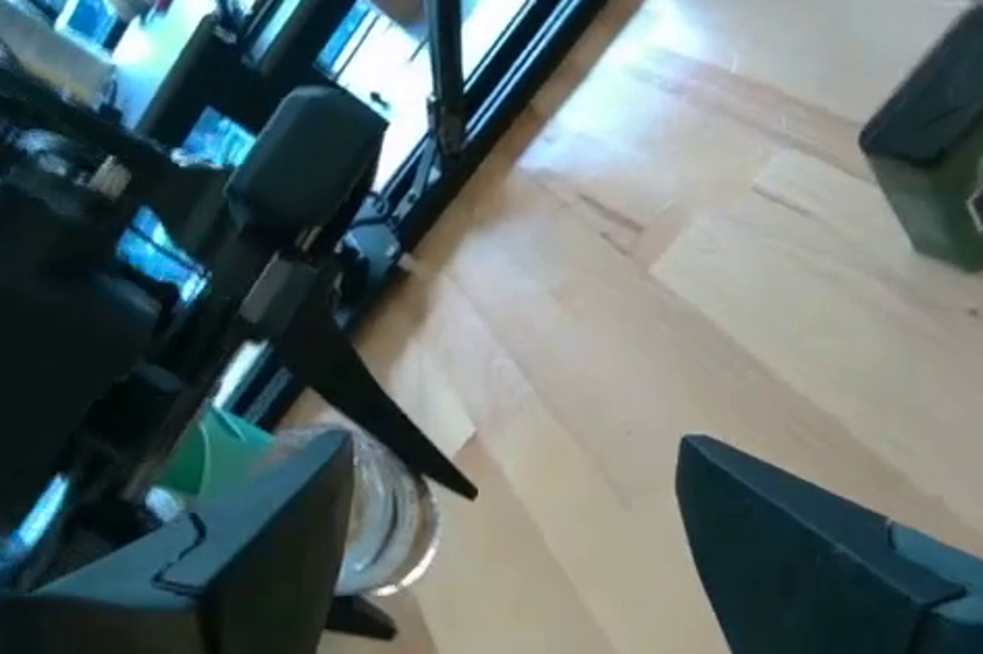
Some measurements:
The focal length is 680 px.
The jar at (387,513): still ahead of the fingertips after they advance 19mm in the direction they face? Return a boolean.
True
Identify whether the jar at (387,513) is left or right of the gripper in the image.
Left
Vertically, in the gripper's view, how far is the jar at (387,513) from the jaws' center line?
Down by 39mm
